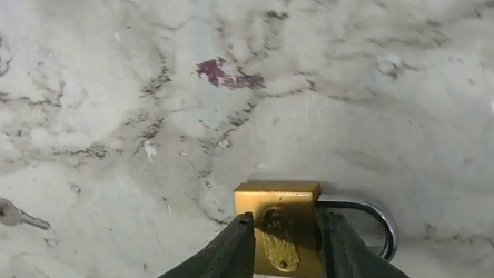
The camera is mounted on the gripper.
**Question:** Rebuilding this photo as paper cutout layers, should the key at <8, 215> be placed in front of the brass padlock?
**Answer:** No

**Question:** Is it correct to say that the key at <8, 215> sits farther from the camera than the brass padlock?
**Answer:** Yes

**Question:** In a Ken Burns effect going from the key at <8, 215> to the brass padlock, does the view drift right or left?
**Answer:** Right

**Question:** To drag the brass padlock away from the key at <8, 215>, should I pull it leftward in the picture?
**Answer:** No

